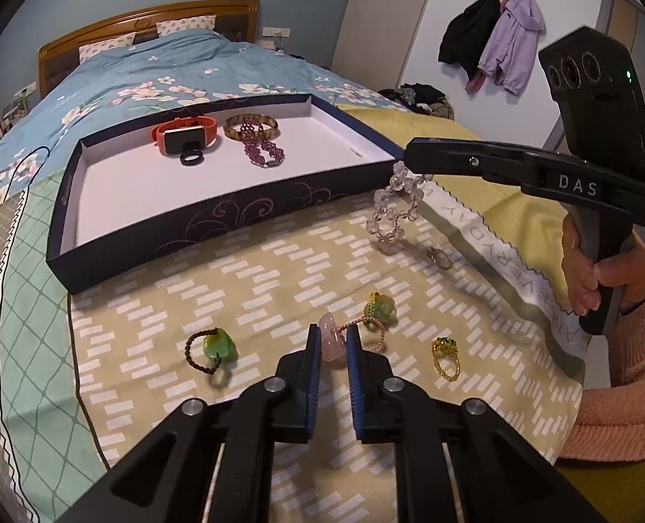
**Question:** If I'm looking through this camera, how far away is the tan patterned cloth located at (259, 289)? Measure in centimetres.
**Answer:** ~14.6 cm.

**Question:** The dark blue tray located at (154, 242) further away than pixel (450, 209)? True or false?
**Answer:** False.

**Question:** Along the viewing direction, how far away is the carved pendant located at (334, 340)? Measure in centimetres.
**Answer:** ~13.1 cm.

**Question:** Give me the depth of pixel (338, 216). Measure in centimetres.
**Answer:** ~20.1 cm.

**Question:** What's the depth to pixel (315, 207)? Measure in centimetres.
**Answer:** ~20.1 cm.

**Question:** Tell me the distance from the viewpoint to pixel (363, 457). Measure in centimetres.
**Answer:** ~9.7 cm.

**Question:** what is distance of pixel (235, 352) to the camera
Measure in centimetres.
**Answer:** ~12.0 cm.

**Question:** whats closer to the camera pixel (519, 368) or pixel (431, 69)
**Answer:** Pixel (519, 368).

